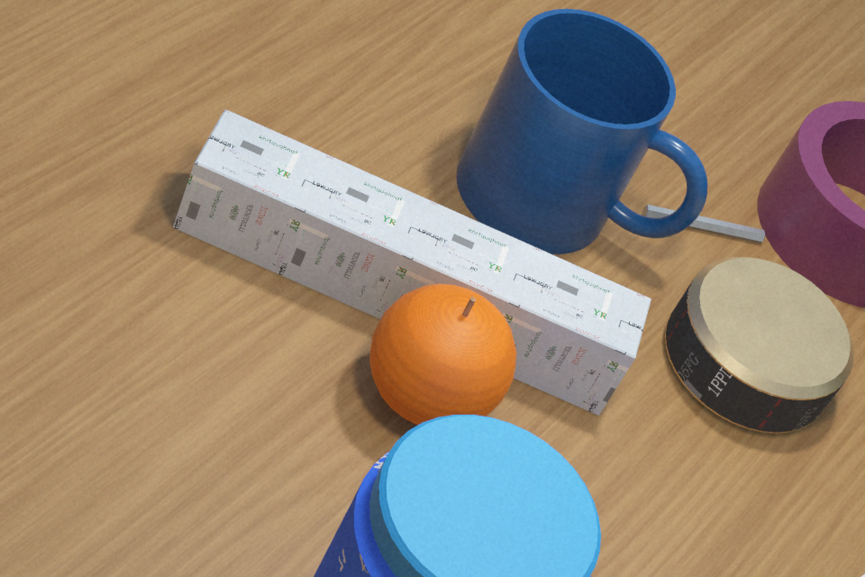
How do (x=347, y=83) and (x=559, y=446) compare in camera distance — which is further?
(x=347, y=83)

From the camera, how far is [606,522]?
83.8 centimetres

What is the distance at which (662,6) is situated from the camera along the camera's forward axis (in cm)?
109.6

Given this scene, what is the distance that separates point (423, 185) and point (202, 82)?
0.12m

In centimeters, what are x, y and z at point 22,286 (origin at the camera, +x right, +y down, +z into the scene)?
(-17.4, -0.1, 81.9)

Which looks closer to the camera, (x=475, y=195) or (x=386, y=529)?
(x=386, y=529)

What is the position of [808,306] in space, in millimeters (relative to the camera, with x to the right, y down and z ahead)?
(179, 9, 917)

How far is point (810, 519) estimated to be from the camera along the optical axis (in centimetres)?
87.8

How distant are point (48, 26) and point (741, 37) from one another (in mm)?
401

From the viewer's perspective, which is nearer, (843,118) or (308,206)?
(308,206)

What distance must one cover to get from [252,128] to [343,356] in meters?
0.11

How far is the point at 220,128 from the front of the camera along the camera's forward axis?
0.85 meters

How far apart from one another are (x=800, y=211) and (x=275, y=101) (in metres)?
0.27

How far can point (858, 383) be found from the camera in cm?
94.6

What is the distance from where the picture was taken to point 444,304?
81.1 cm

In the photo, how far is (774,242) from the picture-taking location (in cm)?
99.0

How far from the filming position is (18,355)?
79.5 centimetres

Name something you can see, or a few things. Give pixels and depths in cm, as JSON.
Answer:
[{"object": "box", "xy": [405, 251], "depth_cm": 84.2}]
